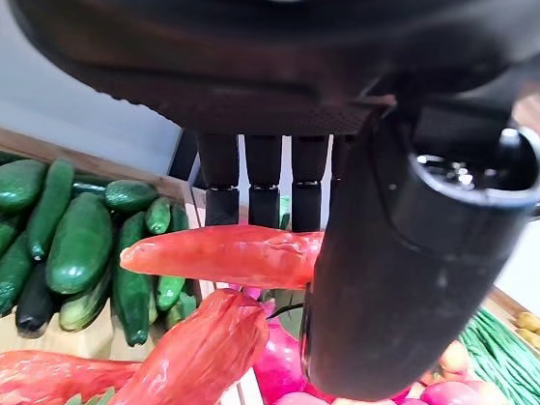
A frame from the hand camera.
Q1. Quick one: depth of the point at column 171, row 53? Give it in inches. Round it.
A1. About 2 in.

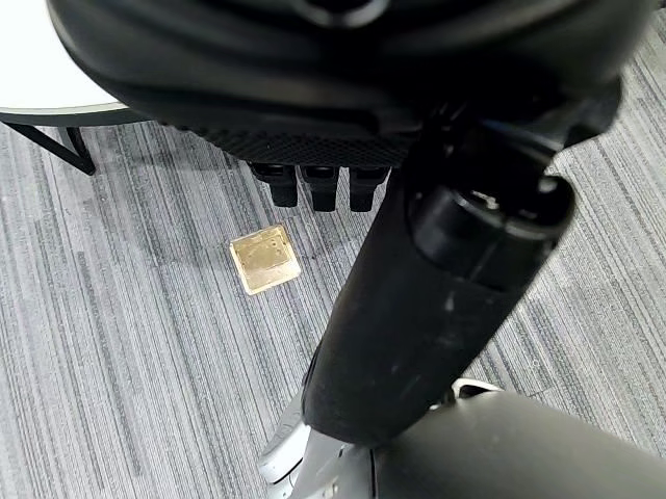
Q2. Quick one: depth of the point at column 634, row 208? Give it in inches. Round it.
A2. About 27 in.

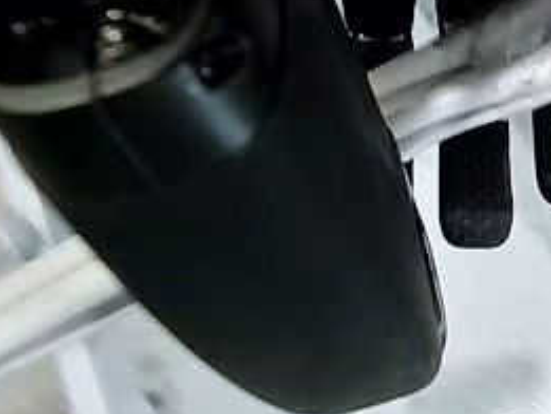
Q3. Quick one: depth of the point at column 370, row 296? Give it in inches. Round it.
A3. About 3 in.

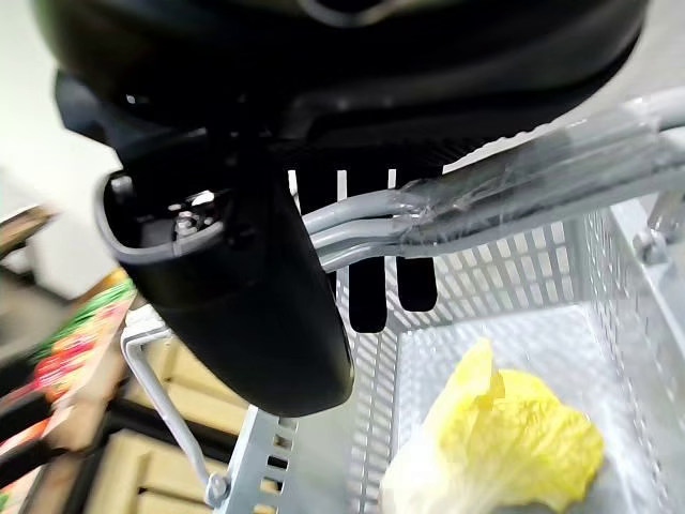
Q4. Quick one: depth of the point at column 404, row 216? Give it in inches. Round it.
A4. About 3 in.

